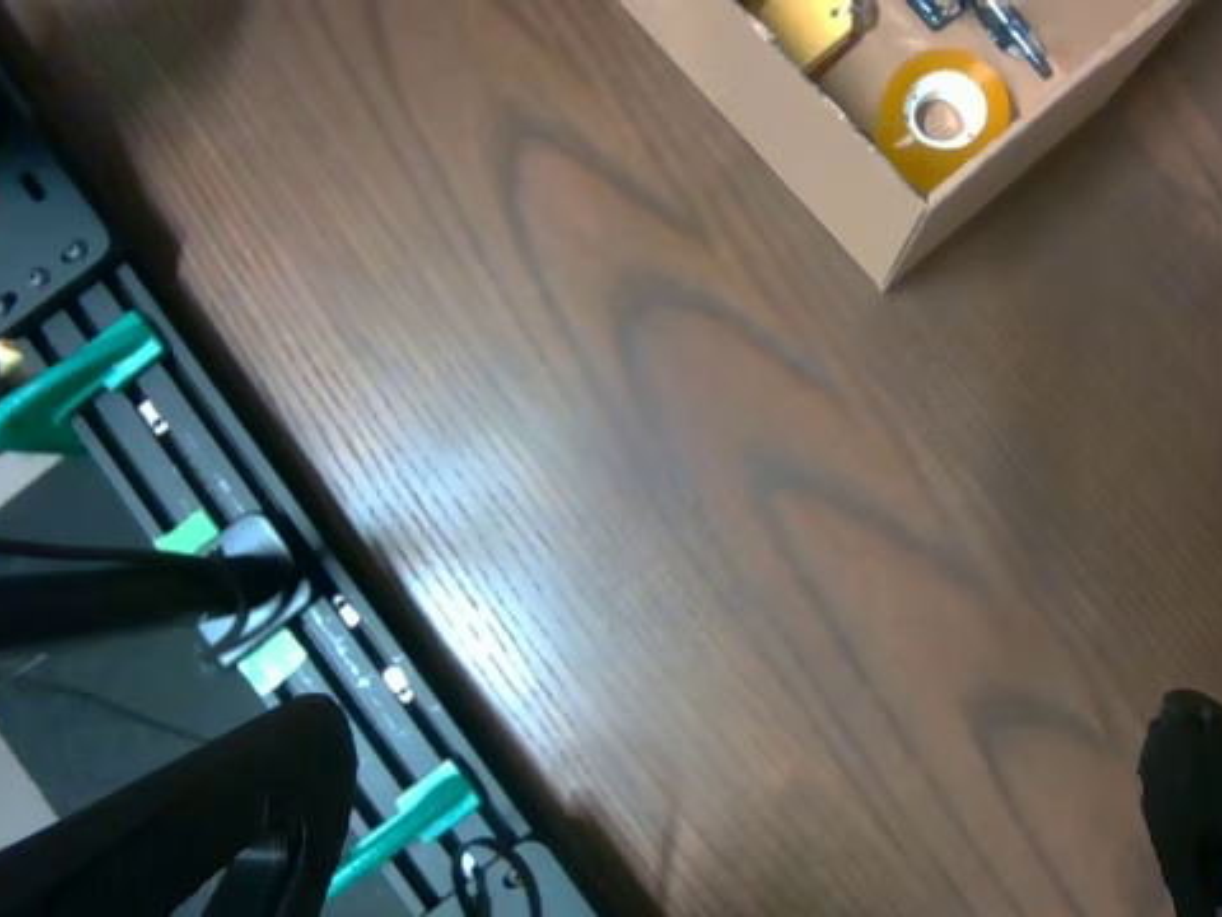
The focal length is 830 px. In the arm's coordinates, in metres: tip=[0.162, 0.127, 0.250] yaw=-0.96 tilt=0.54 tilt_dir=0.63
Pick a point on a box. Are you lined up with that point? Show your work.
Box: pixel (887, 220)
Going straight down, the gripper lands at: (745, 602)
Gap right in the image: about 0.051 m
Gap up in the image: about 0.139 m
Image right, in the arm's axes = (cos(yaw), sin(yaw)) = (cos(-0.96), sin(-0.96)) = (0.574, -0.819)
Image up, in the arm's axes = (-sin(yaw), cos(yaw)) = (0.819, 0.574)
Move = gap right * image right + gap up * image up = 0.051 * (0.574, -0.819) + 0.139 * (0.819, 0.574) = (0.143, 0.038) m
Goal = tip + move = (0.162, 0.127) + (0.143, 0.038) = (0.305, 0.165) m
Length of the move = sqrt(0.143^2 + 0.038^2) = 0.148 m
Lined up (within 0.02 m)? 0.148 >= 0.02, so no
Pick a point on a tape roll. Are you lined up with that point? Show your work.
Tape roll: pixel (943, 110)
Going straight down, the gripper lands at: (745, 602)
Gap right in the image: about 0.086 m
Gap up in the image: about 0.212 m
Image right, in the arm's axes = (cos(yaw), sin(yaw)) = (cos(-0.96), sin(-0.96)) = (0.574, -0.819)
Image up, in the arm's axes = (-sin(yaw), cos(yaw)) = (0.819, 0.574)
Move = gap right * image right + gap up * image up = 0.086 * (0.574, -0.819) + 0.212 * (0.819, 0.574) = (0.223, 0.051) m
Goal = tip + move = (0.162, 0.127) + (0.223, 0.051) = (0.385, 0.178) m
Length of the move = sqrt(0.223^2 + 0.051^2) = 0.229 m
Lined up (within 0.02 m)? 0.229 >= 0.02, so no
